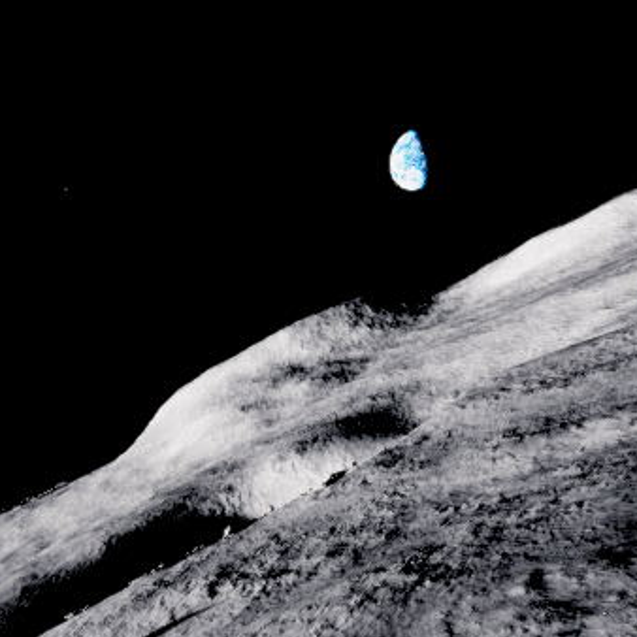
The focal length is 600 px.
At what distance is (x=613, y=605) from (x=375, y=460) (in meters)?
49.3

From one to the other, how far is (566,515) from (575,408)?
1104 inches

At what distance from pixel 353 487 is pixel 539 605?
40952mm

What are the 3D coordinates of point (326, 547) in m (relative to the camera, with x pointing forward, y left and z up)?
(33.52, -0.40, -13.52)

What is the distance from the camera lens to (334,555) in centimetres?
3126

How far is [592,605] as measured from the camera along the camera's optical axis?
32.5 ft

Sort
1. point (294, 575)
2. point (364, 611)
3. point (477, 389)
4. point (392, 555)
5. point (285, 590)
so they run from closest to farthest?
point (364, 611) → point (392, 555) → point (285, 590) → point (294, 575) → point (477, 389)

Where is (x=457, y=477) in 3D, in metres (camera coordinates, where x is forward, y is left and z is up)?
(37.37, -8.29, -10.21)

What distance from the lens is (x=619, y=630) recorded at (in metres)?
8.61

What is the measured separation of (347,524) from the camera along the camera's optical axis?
122 ft

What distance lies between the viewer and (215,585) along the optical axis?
1406 inches

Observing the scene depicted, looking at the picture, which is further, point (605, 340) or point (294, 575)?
point (605, 340)

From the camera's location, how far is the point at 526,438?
132 ft

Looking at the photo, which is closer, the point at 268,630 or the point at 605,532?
the point at 605,532

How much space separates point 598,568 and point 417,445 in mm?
45280

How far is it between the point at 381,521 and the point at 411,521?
3.74m

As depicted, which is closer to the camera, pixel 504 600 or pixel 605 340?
pixel 504 600

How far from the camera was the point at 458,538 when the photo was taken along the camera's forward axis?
71.8 feet

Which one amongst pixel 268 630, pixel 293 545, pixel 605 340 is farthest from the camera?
pixel 605 340

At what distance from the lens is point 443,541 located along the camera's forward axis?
73.6ft

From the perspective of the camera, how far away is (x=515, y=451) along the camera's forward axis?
1475 inches

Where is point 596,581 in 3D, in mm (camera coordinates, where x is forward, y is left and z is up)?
(11049, -4968, -4890)

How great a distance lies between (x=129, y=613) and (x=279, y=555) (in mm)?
12062
